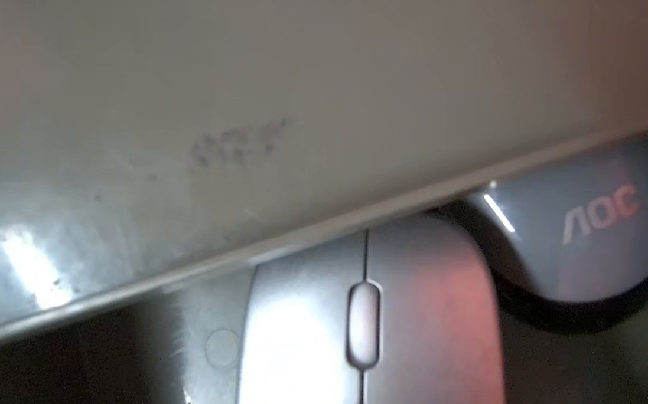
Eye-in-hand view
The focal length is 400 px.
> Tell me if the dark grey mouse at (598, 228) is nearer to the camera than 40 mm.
No.
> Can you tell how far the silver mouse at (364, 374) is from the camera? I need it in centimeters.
Along the camera's viewing axis, the silver mouse at (364, 374) is 8.6 cm out.
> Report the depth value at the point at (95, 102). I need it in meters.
The point at (95, 102) is at a depth of 0.069 m.
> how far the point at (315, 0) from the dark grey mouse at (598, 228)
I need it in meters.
The vector from the point at (315, 0) to the dark grey mouse at (598, 228) has a length of 0.072 m.
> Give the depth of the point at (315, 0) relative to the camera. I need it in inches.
From where the picture was taken, the point at (315, 0) is about 2.6 in away.
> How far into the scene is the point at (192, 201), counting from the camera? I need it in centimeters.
In this image, the depth of the point at (192, 201) is roughly 6.6 cm.
